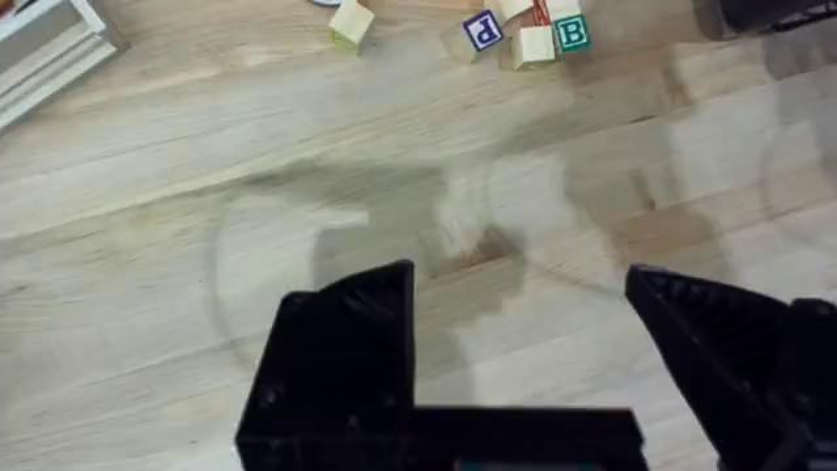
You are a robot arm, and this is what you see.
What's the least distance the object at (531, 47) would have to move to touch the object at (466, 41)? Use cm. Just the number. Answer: 1.4
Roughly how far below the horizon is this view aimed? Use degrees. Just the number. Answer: 83
